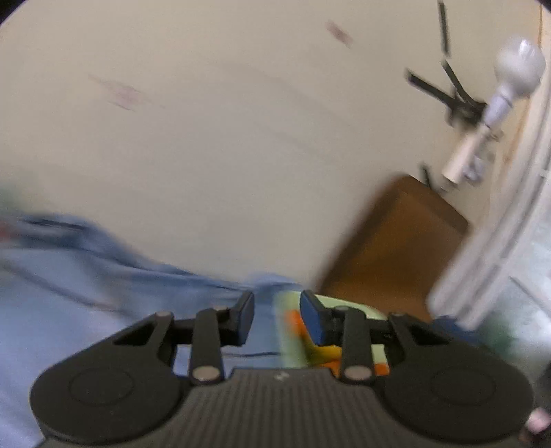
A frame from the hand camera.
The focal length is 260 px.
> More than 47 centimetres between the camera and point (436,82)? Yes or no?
No
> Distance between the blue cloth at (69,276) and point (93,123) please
17.7 centimetres
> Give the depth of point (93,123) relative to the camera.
20.9 centimetres
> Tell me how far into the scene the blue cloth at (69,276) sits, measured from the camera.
21.7 centimetres
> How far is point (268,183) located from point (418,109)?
26.2 centimetres
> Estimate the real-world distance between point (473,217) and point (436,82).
36.7 centimetres
